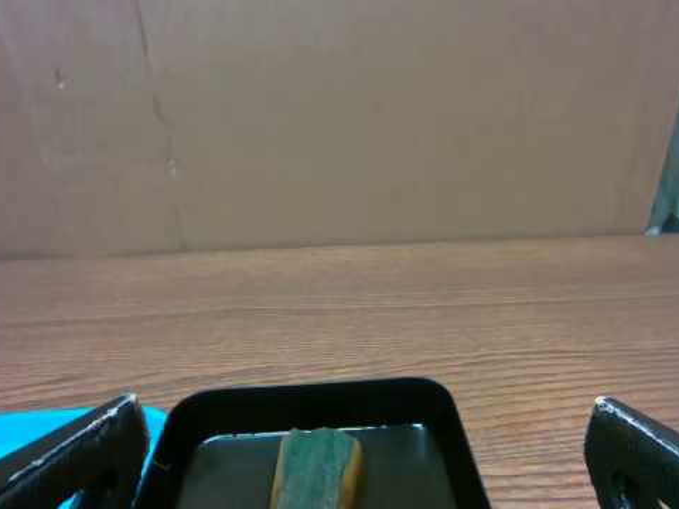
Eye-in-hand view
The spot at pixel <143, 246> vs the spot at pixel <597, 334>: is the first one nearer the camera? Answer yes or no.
No
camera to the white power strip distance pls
Not visible
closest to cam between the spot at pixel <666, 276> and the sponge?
The sponge
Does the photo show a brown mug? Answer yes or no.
No
